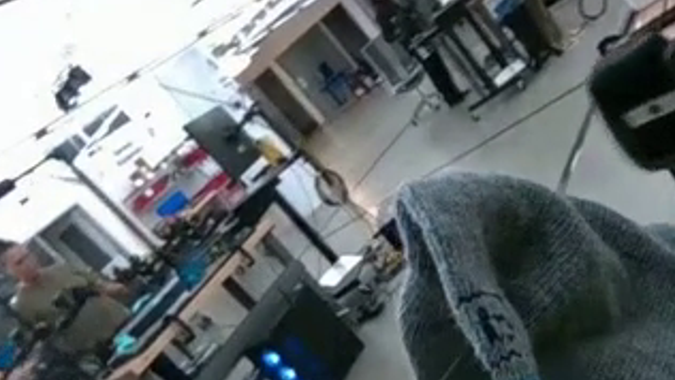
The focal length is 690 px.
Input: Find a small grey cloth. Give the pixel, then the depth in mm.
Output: (x=588, y=312), 108 millimeters
